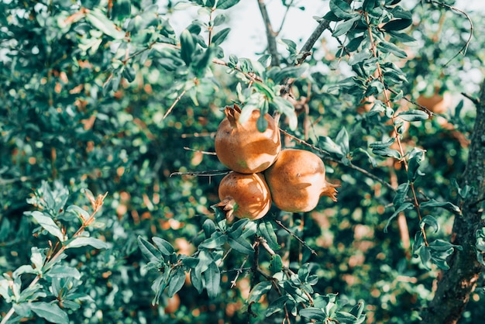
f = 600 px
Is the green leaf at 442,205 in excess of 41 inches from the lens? No
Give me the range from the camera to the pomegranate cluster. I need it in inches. Around 30.9 inches
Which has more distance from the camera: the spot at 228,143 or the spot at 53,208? The spot at 53,208
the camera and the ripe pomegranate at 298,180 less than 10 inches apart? No
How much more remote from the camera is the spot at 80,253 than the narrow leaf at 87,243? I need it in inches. Around 11.7 inches
